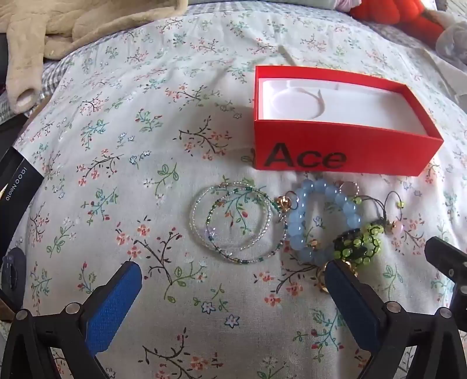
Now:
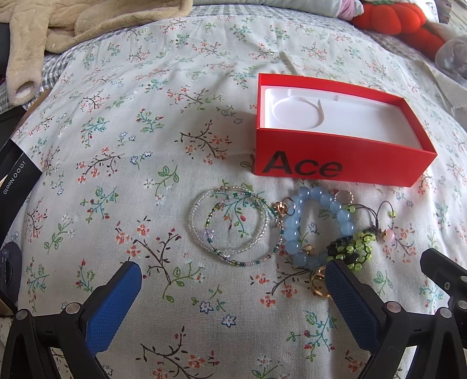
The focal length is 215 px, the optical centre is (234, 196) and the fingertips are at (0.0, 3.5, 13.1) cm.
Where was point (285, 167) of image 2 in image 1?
[286, 160]
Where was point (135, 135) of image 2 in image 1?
[134, 135]
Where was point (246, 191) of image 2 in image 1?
[247, 186]
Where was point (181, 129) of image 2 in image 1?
[179, 126]
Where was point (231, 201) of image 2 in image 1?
[232, 197]
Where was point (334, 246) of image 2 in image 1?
[340, 240]
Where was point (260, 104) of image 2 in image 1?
[258, 96]
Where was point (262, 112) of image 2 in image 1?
[260, 104]
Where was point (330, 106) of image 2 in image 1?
[331, 96]
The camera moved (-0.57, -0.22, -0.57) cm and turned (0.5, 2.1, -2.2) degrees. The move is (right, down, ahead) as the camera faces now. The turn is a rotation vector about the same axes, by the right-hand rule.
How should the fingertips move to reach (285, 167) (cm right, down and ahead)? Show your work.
Same point in image 1: (286, 160)
Lens distortion: small
Without the rotation = (286, 160) rotated by (-0.5, -2.1, 2.2) degrees = (279, 164)
Shift in x = 279 − 285 = -6 px, too small to triangulate
Depth by eye ≈ 18.5 cm
Right of the camera = (x − centre x) × depth ÷ focal length = (285 − 234) × 18.5 ÷ 215 = 4.4 cm
Down from the camera = (y − centre y) × depth ÷ focal length = (167 − 196) × 18.5 ÷ 215 = -2.5 cm
From the fingertips = (right, down, depth) − fingertips = (4.4, -2.5, 18.5) − (0.0, 3.5, 13.1) = (4.4, -6.0, 5.4) cm
Would the fingertips close on that exact spot? no
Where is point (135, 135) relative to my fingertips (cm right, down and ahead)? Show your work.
Same point in image 1: (134, 135)
Lens distortion: too large to triangulate
Depth by eye ≈ 22.2 cm
Right of the camera ≈ -11.5 cm
Down from the camera ≈ -7.0 cm
From the fingertips = (right, down, depth) − fingertips = (-11.5, -7.0, 22.2) − (0.0, 3.5, 13.1) = (-11.5, -10.5, 9.1) cm
Would the fingertips close on that exact spot? no
